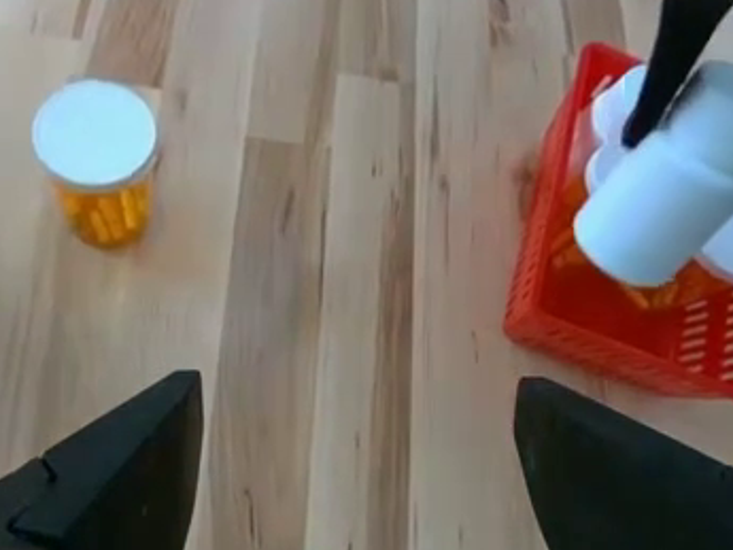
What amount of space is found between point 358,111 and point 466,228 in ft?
0.27

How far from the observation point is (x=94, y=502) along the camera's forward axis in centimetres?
6.2

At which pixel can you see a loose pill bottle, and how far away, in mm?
[94, 160], 244 mm

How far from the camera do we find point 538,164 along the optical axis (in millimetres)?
378

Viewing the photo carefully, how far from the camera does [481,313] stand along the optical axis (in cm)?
33.8

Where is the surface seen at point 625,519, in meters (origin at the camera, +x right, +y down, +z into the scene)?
(0.029, 0.028, 0.079)

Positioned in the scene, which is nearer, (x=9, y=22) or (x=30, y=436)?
(x=30, y=436)

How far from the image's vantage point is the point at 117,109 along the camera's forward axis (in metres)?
0.25

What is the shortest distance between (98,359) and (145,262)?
1.91 inches

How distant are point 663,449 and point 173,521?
61mm

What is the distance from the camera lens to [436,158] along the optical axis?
365 mm

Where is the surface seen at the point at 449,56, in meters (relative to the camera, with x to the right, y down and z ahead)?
(0.045, -0.122, 0.393)

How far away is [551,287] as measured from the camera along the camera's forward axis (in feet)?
1.15

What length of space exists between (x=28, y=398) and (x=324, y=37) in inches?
9.37

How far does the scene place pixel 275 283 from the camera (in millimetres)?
316

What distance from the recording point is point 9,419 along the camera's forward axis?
0.26 m

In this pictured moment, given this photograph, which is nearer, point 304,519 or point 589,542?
point 589,542

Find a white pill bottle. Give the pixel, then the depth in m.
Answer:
(678, 168), 0.224 m

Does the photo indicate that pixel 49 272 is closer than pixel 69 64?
Yes
